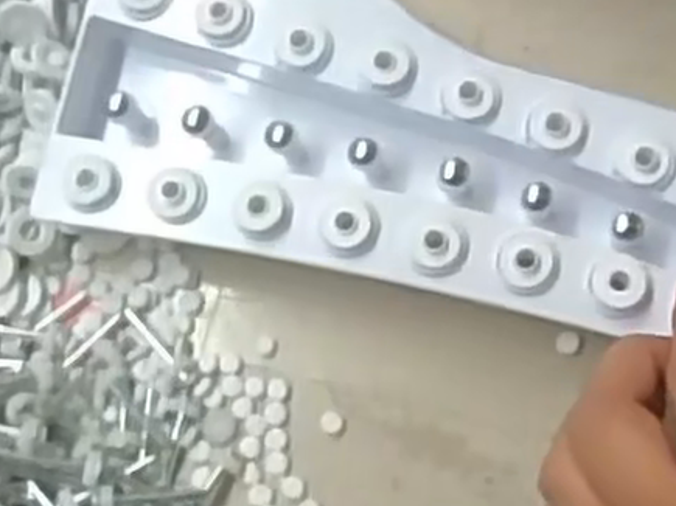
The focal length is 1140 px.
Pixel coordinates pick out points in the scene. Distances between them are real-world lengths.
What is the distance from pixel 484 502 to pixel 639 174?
111 mm

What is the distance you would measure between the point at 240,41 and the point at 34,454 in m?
0.144

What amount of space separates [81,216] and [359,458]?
0.117 m

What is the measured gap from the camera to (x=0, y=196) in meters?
0.376

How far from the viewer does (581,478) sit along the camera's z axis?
291mm

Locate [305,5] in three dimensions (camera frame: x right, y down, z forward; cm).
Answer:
(-1.0, -7.9, 36.2)

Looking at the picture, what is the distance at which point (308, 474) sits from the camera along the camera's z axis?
362 millimetres

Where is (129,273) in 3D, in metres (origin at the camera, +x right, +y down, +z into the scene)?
(-0.070, 0.007, 0.386)

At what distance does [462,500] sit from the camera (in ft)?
1.157

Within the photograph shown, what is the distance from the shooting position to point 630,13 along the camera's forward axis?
0.393m

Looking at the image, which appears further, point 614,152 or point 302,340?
point 302,340

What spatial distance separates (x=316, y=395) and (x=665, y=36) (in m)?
0.171

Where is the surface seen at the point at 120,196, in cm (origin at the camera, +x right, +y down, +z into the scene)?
(-6.8, -1.8, 35.8)

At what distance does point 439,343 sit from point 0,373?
0.144m

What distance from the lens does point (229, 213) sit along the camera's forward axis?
1.147 feet

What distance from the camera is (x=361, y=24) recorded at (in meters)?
0.357

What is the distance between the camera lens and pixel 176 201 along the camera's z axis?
1.149 ft

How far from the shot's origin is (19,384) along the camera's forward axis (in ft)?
1.202

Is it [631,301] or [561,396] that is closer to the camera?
[631,301]

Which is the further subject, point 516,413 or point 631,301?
point 516,413

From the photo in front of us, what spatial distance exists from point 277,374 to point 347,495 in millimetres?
45
